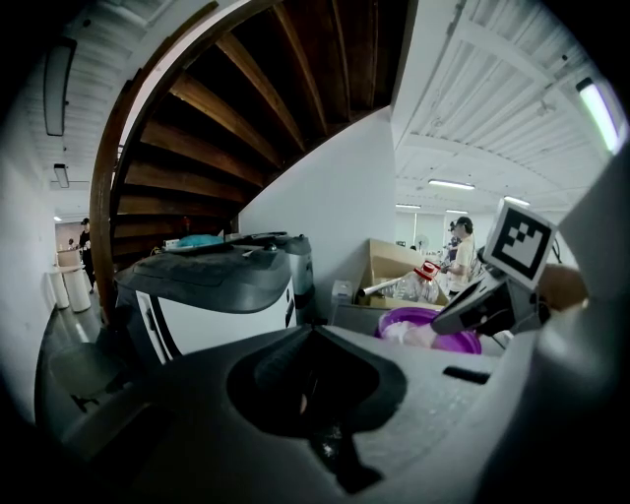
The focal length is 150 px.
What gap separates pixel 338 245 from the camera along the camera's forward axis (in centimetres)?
146.5

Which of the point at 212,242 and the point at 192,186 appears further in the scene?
the point at 192,186

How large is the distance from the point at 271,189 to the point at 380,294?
4.604 feet

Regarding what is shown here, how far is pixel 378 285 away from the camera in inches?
29.29

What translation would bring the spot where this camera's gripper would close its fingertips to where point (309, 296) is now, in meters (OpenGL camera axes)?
(-0.029, -0.306, -1.058)

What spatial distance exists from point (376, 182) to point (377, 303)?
1144 millimetres

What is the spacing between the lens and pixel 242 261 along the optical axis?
1.260 ft

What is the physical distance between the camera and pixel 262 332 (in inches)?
13.15

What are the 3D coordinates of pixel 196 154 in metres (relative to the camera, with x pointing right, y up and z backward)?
(-0.716, 0.609, -0.678)

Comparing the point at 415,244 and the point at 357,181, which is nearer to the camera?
the point at 357,181

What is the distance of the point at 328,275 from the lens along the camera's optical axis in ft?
5.038

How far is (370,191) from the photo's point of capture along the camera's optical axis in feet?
4.309

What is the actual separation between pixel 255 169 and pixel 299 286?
1.152 m

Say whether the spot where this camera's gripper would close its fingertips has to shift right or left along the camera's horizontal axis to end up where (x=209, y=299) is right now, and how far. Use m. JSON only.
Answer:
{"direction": "left", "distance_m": 0.230}

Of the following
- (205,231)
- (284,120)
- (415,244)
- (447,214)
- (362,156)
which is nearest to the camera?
(284,120)

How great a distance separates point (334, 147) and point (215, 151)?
105.2 cm

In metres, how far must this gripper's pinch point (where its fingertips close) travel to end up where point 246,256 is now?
0.382

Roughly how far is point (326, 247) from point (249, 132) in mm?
1180

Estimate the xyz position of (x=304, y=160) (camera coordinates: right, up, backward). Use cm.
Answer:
(-7.5, 91.3, -134.2)

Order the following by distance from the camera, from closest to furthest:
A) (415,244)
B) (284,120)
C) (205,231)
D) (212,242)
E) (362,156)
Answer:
1. (212,242)
2. (284,120)
3. (362,156)
4. (205,231)
5. (415,244)

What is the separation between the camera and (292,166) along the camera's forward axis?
4.506ft

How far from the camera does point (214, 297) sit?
28.0cm

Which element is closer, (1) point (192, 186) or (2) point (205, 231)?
(1) point (192, 186)

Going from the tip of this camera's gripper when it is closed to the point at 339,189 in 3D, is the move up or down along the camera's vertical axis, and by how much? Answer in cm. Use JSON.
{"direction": "up", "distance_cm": 65.9}

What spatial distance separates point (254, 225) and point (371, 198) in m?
1.273

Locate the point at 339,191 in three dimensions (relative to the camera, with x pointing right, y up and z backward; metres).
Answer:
(0.259, 0.587, -1.357)

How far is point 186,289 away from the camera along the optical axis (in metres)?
0.269
